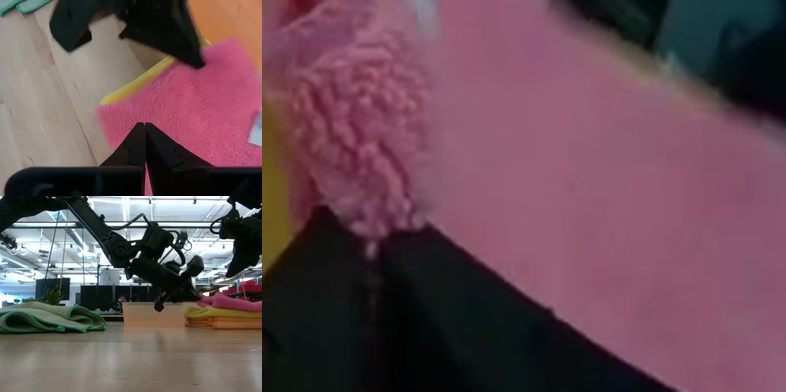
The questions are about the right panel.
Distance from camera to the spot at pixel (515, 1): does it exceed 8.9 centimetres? Yes.
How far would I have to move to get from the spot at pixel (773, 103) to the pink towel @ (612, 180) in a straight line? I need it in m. approx 0.164 metres
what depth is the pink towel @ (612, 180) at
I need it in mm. I'd estimate 210 millimetres.
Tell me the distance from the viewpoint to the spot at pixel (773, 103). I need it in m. Maybe 0.355 metres.
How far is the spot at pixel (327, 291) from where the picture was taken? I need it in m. 0.079 metres, roughly.
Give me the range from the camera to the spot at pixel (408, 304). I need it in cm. Estimated at 8.3 centimetres.
